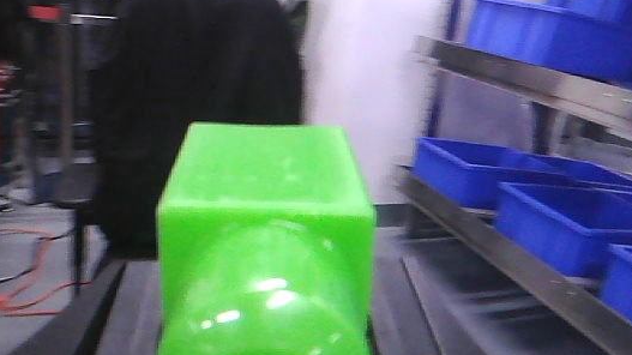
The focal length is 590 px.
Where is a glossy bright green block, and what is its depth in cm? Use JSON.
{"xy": [268, 215], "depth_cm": 8.4}
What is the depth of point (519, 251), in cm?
182.2
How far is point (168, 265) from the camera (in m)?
0.086
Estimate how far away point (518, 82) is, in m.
1.861
